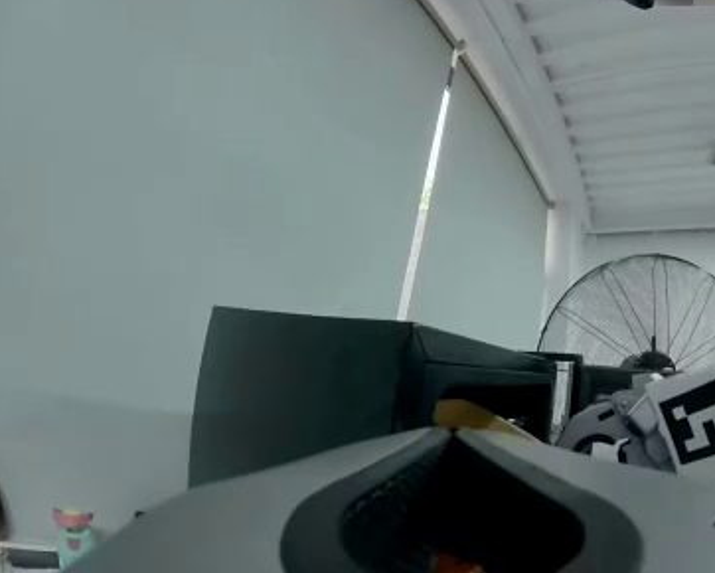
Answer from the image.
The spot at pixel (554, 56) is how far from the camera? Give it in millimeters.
1325 mm

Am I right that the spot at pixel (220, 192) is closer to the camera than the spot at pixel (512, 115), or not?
Yes

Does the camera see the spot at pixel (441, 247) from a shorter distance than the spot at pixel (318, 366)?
No

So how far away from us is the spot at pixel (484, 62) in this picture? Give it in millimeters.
1326 mm

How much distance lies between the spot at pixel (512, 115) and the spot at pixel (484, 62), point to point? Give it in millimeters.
433 mm

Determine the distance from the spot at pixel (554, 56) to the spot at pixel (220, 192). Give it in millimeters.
2064 mm

